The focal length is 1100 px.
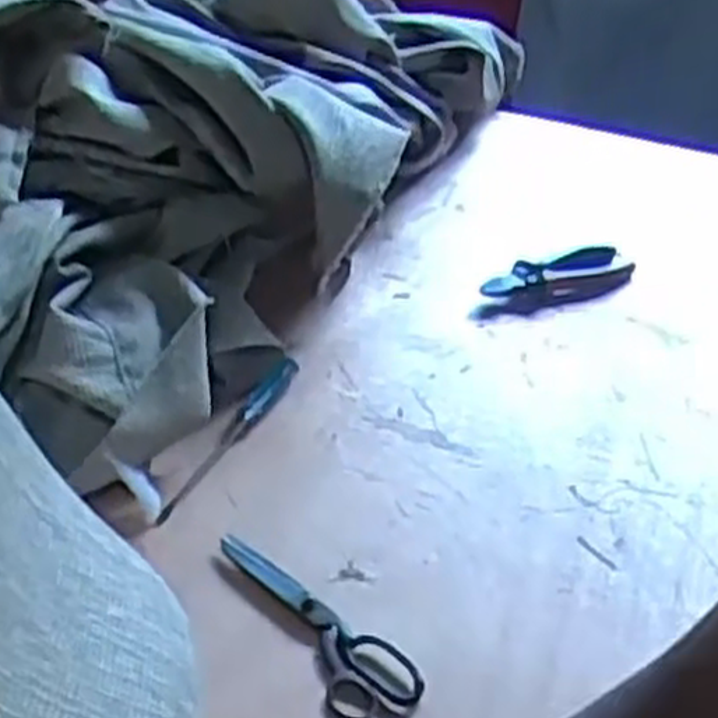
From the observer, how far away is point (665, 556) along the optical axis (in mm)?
850

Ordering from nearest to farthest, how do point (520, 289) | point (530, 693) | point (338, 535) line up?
1. point (530, 693)
2. point (338, 535)
3. point (520, 289)

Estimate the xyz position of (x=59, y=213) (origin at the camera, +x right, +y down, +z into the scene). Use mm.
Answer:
(-258, -126, 935)

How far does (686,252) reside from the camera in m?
1.15

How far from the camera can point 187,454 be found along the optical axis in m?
0.88

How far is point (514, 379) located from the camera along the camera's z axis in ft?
3.27

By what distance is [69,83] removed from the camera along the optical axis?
3.267ft

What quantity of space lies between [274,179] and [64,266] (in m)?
0.22

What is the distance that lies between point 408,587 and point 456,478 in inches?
4.84

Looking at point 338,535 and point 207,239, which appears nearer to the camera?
point 338,535

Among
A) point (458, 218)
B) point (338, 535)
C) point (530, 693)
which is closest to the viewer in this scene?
point (530, 693)

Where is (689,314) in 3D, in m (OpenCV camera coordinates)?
(0.307, -0.041, 1.080)

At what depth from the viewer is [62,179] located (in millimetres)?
999

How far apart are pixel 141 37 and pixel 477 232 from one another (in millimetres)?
389

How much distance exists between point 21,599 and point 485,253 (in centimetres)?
66.7

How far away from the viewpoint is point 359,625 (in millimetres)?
773

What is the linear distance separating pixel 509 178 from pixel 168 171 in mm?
413

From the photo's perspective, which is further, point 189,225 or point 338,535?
point 189,225

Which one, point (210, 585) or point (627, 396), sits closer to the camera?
point (210, 585)

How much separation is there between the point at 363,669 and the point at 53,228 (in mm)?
453

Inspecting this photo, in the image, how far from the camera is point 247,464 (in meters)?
0.89

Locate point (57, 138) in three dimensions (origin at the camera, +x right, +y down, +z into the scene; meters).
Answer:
(-0.276, -0.202, 0.995)

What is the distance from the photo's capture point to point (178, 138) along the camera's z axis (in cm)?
101.0
